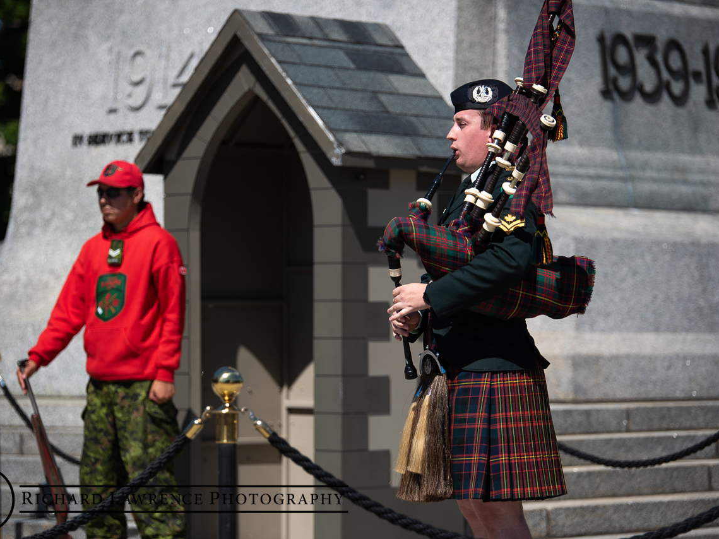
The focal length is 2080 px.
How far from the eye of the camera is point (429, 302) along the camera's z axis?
6.51m

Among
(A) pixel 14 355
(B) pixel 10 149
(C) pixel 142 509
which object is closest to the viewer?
(C) pixel 142 509

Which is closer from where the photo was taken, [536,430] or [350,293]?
[536,430]

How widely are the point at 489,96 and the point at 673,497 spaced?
17.3 feet

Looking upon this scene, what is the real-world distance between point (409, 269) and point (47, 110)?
775 cm

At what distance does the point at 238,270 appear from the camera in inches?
513

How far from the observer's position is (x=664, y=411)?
12.6 meters

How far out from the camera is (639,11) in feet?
50.4

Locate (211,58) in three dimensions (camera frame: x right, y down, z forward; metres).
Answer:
(-0.81, -1.16, 11.38)

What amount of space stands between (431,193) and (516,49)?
699 centimetres

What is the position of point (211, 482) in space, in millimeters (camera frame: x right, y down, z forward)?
(-878, 1267, 12345)

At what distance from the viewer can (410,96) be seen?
11.7 meters

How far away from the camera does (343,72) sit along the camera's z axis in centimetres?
1143

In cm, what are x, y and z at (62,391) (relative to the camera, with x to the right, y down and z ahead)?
(-233, 96, 1632)

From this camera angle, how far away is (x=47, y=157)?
17900 millimetres

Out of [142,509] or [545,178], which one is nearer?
[545,178]

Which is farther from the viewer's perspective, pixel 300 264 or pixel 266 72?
pixel 300 264

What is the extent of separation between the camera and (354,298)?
425 inches

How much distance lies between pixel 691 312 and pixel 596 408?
8.21ft

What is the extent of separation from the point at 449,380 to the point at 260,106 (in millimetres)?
6323

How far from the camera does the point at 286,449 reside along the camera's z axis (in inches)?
336

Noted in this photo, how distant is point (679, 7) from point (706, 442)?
5900 millimetres

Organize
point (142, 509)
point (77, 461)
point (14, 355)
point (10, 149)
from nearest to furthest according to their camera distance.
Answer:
1. point (142, 509)
2. point (77, 461)
3. point (14, 355)
4. point (10, 149)
